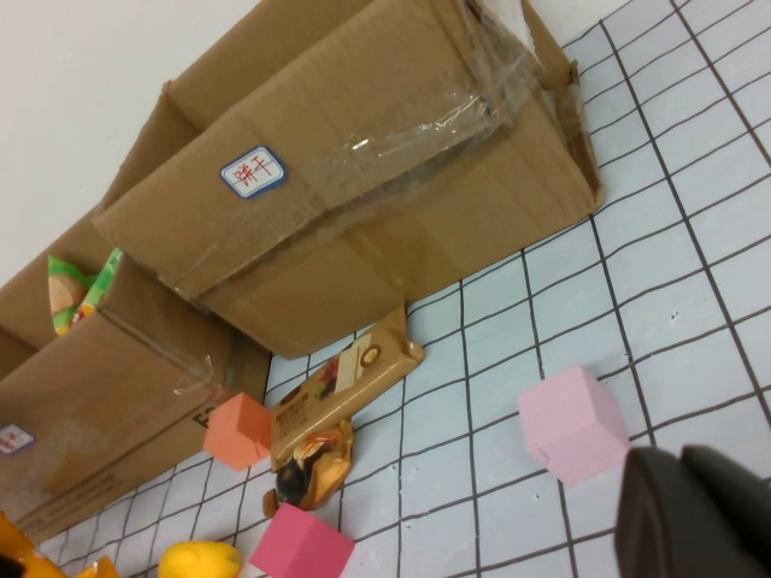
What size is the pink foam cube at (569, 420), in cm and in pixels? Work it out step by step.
True span ≈ 5.0 cm
Opposite edges: (550, 378), (594, 476)
Span in pixels = √((594 − 550)² + (476 − 378)²) = 107 px
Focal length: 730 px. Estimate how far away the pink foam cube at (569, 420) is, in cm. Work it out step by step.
Depth = focal length × true span ÷ span in pixels = 730 × 5.0 ÷ 107 = 34.1 cm
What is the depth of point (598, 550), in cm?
32.8
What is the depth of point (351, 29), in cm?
35.9
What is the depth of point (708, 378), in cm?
34.3
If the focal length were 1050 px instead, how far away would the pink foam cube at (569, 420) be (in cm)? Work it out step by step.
Depth = focal length × true span ÷ span in pixels = 1050 × 5.0 ÷ 107 = 49.1 cm
